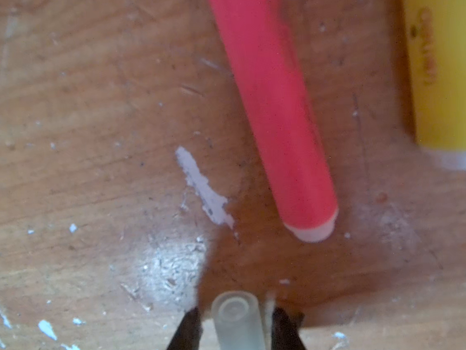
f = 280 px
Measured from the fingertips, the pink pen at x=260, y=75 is 76 mm away.
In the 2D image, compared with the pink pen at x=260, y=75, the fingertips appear lower.
